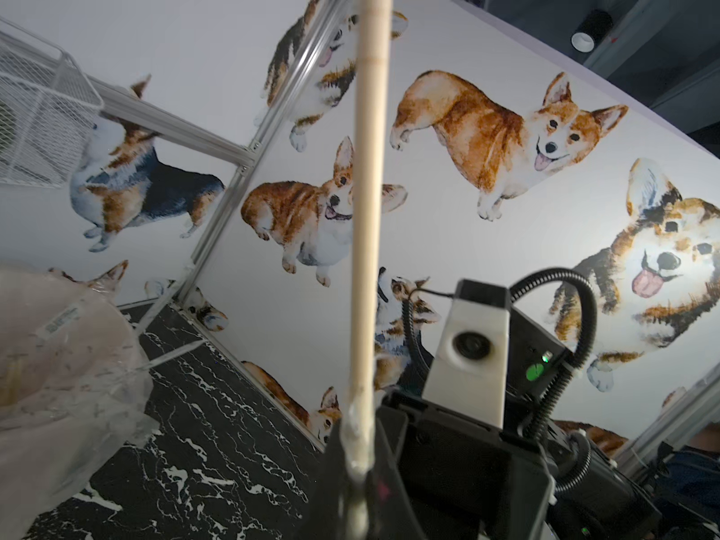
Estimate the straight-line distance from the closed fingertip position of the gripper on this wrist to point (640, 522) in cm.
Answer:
40.5

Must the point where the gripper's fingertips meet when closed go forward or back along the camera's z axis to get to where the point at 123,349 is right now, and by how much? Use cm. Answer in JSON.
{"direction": "forward", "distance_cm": 22.5}

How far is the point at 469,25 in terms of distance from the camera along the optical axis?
2.075ft

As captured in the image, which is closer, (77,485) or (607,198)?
(77,485)

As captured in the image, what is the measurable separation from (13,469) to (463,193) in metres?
0.71

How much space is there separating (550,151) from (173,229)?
84.1 cm

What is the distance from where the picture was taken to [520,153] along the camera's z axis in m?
0.63

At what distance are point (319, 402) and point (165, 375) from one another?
0.36 m

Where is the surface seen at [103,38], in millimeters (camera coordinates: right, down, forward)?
(-343, -290, 394)

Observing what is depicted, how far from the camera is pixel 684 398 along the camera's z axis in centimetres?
57.2

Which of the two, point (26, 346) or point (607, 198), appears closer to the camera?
point (26, 346)

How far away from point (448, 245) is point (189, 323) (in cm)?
67.9

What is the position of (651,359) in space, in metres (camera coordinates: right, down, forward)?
(0.557, 0.159, 0.585)

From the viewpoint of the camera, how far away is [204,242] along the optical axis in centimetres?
80.6

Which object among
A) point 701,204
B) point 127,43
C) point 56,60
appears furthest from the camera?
point 701,204

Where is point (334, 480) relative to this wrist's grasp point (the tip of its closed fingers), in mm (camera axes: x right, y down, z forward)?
(-5, -3, -26)

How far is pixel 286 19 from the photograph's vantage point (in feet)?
1.99

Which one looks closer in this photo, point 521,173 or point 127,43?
point 127,43

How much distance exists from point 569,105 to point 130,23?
0.76m

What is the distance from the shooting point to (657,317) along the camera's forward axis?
57.8 centimetres

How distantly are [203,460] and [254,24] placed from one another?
0.75 m

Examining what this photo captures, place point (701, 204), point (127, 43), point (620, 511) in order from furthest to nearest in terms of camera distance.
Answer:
point (701, 204) > point (127, 43) > point (620, 511)

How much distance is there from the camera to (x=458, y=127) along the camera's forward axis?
2.148 feet

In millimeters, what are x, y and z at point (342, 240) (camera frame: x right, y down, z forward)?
(-45, -68, 738)

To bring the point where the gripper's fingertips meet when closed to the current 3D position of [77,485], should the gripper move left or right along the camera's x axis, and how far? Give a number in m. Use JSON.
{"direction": "left", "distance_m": 0.286}

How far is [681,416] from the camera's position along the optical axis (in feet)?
1.84

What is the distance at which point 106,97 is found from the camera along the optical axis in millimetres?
405
